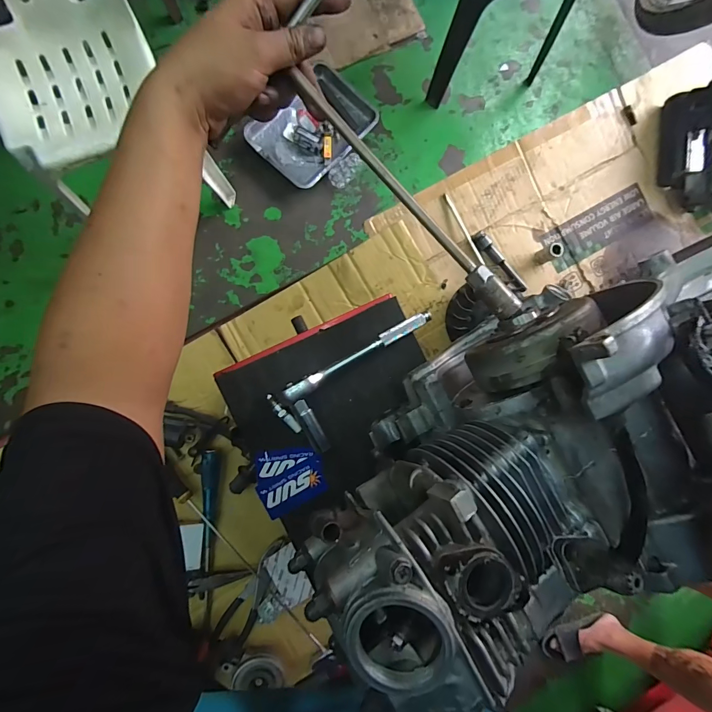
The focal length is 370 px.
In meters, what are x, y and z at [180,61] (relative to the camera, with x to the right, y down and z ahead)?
(-0.125, -0.209, 0.264)

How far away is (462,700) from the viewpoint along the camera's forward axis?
0.20 meters

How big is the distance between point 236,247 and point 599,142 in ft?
3.46

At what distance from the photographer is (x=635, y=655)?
45.74 inches

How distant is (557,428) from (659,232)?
0.61 meters

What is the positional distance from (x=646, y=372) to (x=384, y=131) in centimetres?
138.8

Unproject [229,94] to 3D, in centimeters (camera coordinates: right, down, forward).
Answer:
(-9.7, -19.9, 28.3)

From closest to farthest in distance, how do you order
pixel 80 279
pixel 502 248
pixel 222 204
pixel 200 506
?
pixel 80 279
pixel 200 506
pixel 502 248
pixel 222 204

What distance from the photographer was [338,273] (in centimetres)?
58.2

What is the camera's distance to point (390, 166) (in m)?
1.32

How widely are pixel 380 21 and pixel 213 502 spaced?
1667 mm

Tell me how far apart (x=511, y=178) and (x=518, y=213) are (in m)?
0.06

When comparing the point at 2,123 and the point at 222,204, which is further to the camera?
the point at 222,204

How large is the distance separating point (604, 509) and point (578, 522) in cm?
2.0

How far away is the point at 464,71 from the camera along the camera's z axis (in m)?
1.35

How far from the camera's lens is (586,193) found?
628 mm

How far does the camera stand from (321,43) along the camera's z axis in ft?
0.97

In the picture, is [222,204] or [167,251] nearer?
[167,251]

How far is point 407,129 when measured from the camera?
4.396 feet

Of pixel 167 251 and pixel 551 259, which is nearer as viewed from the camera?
pixel 167 251

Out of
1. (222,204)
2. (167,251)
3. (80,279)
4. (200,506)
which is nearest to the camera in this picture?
(80,279)

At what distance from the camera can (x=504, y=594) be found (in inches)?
8.01

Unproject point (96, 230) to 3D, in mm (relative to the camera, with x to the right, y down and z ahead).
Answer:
(-178, -86, 254)
